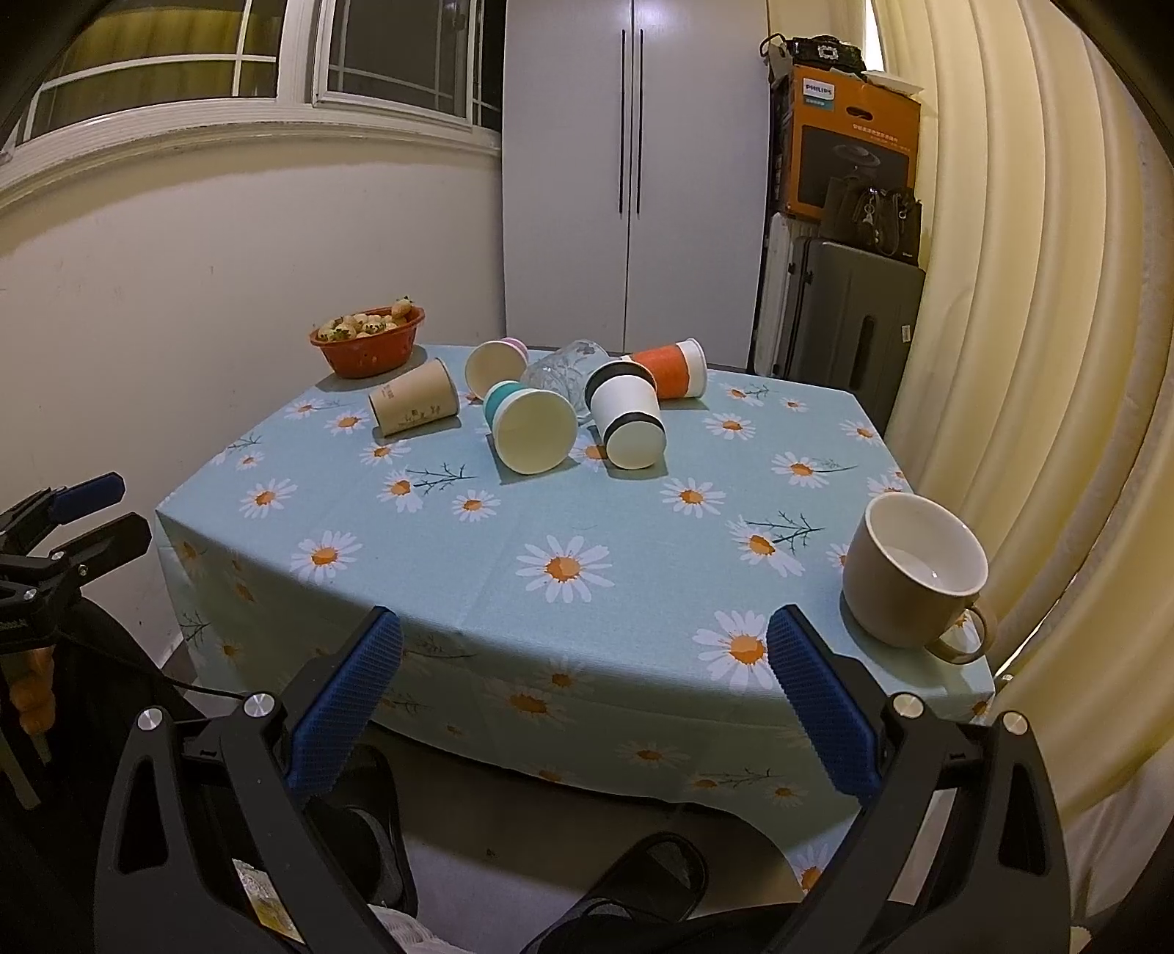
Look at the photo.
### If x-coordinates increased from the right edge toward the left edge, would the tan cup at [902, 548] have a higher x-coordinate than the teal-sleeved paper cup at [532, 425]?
no

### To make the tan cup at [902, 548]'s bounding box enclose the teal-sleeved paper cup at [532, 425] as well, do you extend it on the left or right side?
left

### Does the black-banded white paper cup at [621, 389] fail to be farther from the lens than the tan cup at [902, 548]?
no

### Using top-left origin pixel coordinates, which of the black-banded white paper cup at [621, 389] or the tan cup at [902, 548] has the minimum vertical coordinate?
the black-banded white paper cup

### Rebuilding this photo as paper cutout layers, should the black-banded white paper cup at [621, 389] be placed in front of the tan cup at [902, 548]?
no

